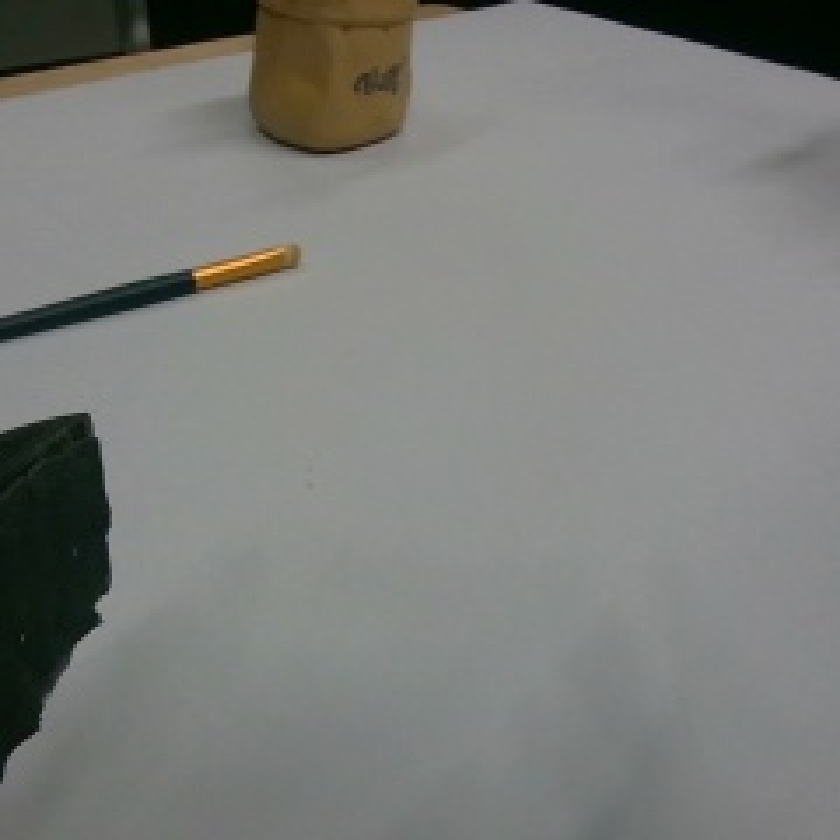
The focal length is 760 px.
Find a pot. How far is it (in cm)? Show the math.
Position in the image: (334, 78)
Endpoints: (250, 77), (411, 77)
Span in the image = 411 - 250 = 161 px
True span ~ 8.1 cm
Distance from the camera = focal length * true span / span in the image = 760 * 8.1 / 161 = 38.2 cm
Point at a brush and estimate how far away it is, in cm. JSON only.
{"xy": [64, 316], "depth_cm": 24.9}
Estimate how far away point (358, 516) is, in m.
0.197
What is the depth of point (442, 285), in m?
0.289
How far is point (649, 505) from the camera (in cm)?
20.9
